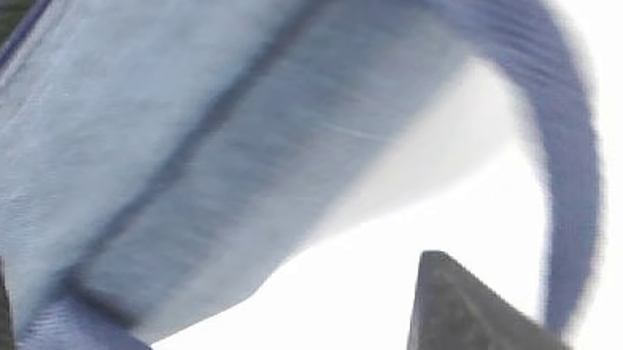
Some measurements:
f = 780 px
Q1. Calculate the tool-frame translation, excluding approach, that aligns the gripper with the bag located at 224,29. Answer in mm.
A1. Go 5 millimetres to the right and 30 millimetres up.

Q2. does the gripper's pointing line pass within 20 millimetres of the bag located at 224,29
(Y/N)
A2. N

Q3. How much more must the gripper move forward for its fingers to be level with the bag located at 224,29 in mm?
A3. About 50 millimetres along the axis.

